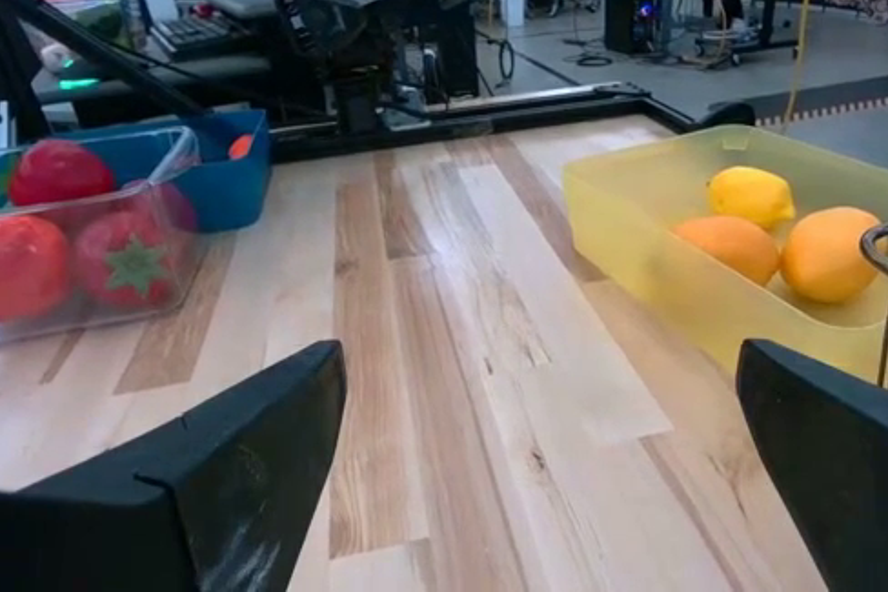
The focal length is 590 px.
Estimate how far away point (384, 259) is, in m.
0.48
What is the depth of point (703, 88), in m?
3.89
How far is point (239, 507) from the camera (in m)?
0.07
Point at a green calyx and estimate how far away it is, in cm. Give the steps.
Location: (135, 263)
Opposite edges: (133, 288), (142, 243)
Apparent span = sqrt((142 - 133)^2 + (288 - 243)^2) = 46 px
True span: about 3.4 cm
Depth = focal length * true span / apparent span = 590 * 3.4 / 46 = 43.6 cm
